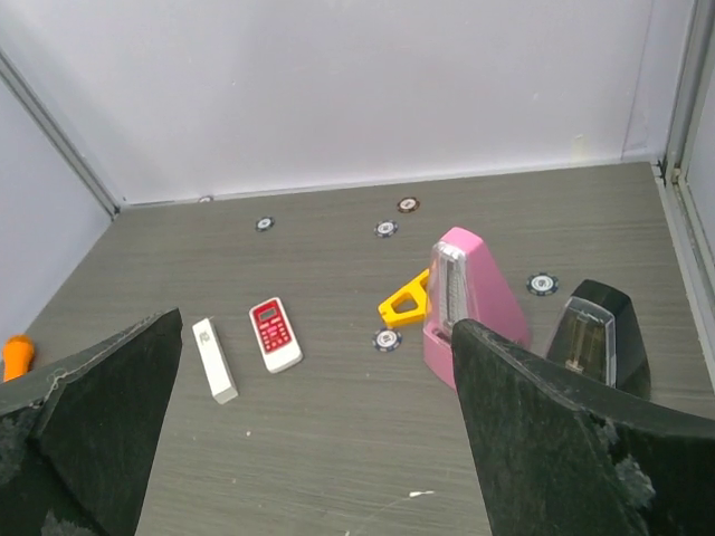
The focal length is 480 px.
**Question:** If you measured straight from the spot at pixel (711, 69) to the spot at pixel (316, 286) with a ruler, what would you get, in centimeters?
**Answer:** roughly 60.9 cm

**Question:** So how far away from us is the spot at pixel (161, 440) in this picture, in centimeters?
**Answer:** I'd say 65.0 cm.

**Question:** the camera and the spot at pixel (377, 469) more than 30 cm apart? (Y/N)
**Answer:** Y.

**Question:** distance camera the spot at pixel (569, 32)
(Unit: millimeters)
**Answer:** The camera is 705 mm from the spot at pixel (569, 32).

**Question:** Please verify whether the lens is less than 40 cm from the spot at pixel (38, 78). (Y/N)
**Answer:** N.

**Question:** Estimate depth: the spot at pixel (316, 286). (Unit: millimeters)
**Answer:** 783 mm from the camera.

